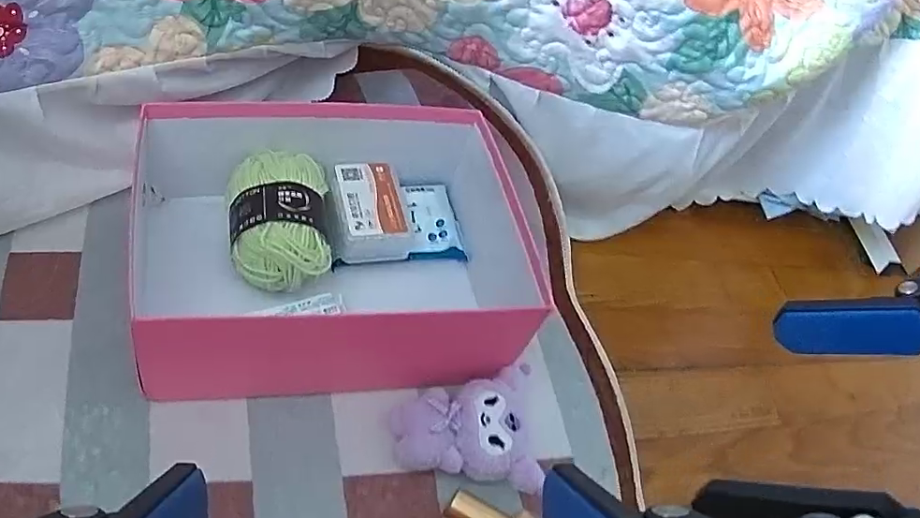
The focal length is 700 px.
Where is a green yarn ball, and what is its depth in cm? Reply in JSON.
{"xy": [275, 232], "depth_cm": 49.8}
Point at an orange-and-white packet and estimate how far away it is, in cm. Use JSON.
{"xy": [376, 209], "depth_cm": 55.3}
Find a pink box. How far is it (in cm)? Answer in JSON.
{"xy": [339, 349], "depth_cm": 45.4}
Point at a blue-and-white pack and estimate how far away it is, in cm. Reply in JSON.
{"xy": [437, 218], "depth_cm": 59.8}
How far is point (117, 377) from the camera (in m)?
0.481
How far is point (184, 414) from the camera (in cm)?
47.7
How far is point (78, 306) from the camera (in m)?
0.507
